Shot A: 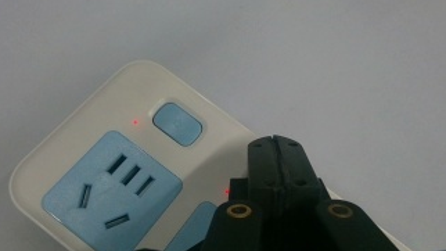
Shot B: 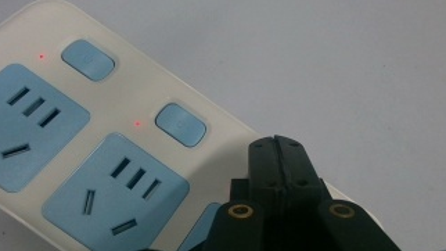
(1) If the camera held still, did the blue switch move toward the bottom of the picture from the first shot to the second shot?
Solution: no
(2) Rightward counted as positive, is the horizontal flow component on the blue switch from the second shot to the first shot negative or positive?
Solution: positive
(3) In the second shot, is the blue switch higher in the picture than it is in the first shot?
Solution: yes
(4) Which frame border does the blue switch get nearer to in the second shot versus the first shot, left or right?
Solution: left
